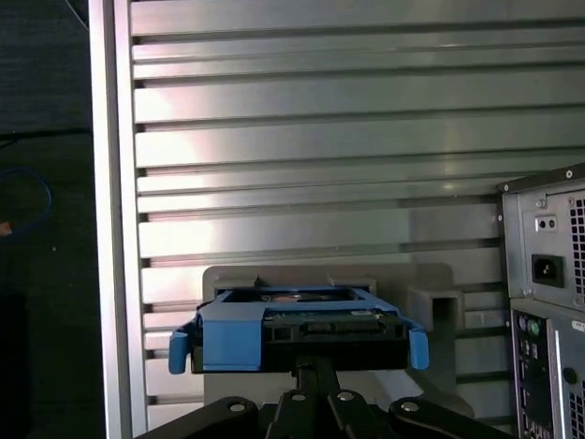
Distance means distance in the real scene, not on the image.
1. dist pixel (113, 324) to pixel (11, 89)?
Somewhere around 122.0 cm.
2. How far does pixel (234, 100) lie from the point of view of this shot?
33.1 cm, roughly.
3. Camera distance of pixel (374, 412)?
The depth is 10.7 cm.
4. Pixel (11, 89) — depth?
It's about 116.0 cm away.
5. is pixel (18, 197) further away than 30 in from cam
yes
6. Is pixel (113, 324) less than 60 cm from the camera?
yes
